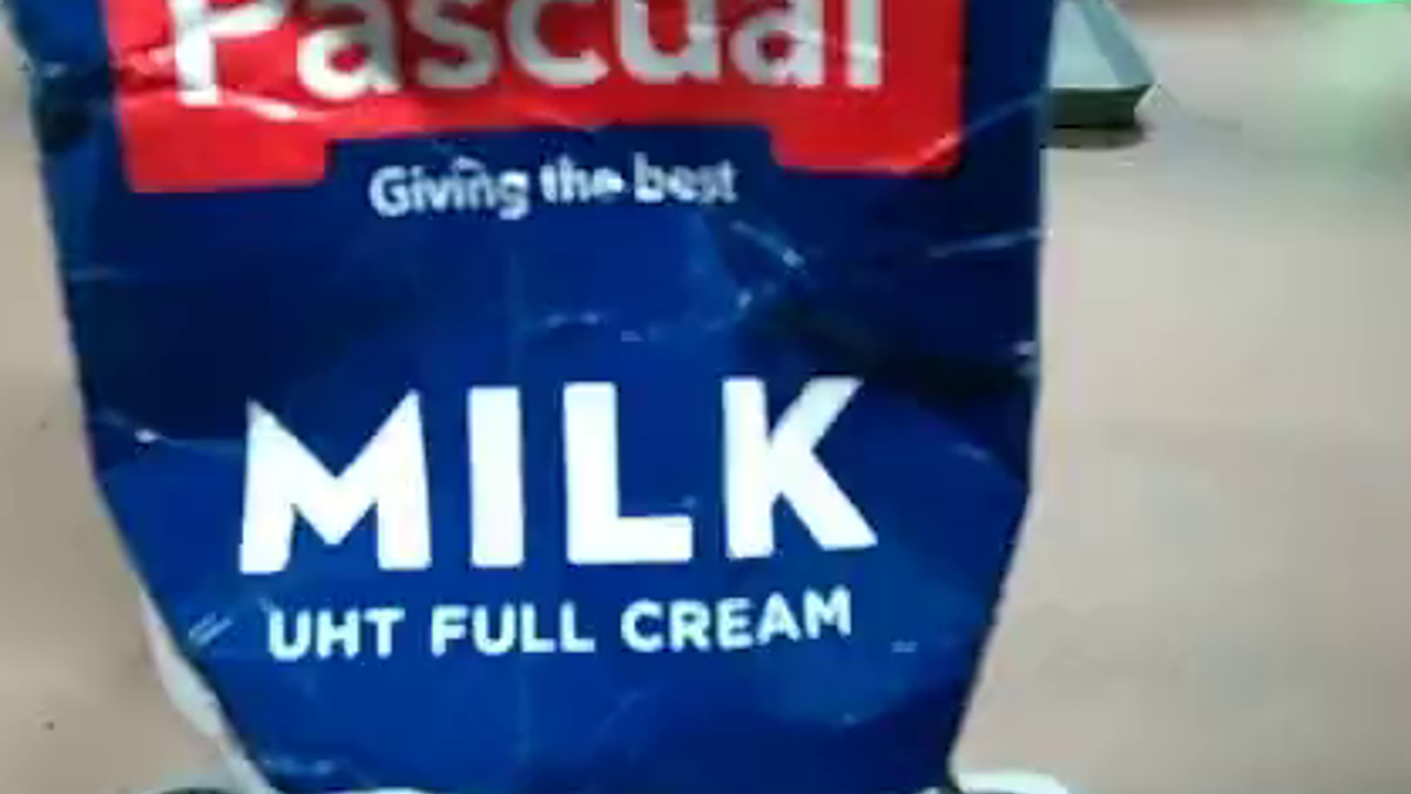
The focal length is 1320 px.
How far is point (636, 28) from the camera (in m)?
0.07
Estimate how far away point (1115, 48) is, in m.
0.64
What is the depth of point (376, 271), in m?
0.08
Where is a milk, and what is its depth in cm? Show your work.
Location: (565, 278)
Opposite edges: (52, 234), (1041, 234)
Size in pixels = 1041 - 52 = 989 px
Physical size ~ 5.7 cm
Depth = focal length * physical size / size in pixels = 1320 * 5.7 / 989 = 7.6 cm
